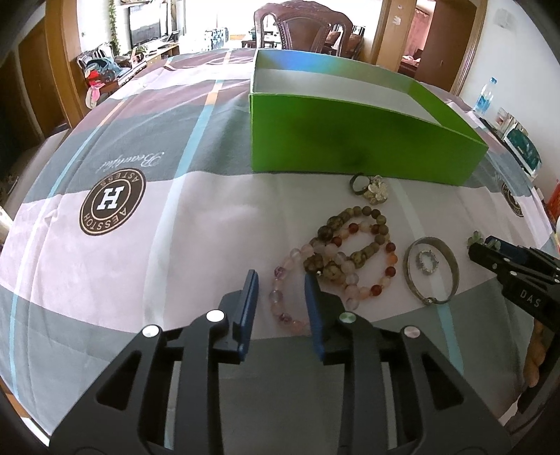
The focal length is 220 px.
Is pixel column 407, row 142 less than 300 mm away from where the picture was taken? yes
From where this photo was taken, how far away is pixel column 138, row 308? Use millimeters. Roughly is fine. Just the number. 109
Which one is closer to the lens, pixel column 212, row 42 or pixel column 121, row 96, in this image? pixel column 121, row 96
Between pixel column 212, row 42 and pixel column 196, row 186, how far is it? Use millimeters. Roughly is fine. Just the number. 4933
